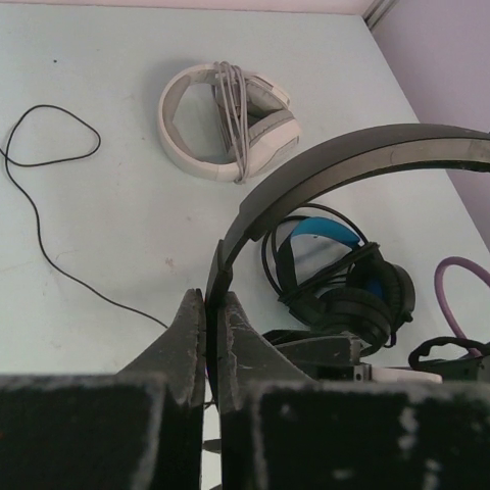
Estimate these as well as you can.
If a push sent the white headphones at <260, 128> sliding away from the small black headphones at <365, 303>, which direction would it head from the camera's viewpoint, right or left?
=> left
For someone standing across from the camera and looking straight back at it, is the small black headphones at <365, 303> to the left or right of the white headphones at <260, 128>?
=> left
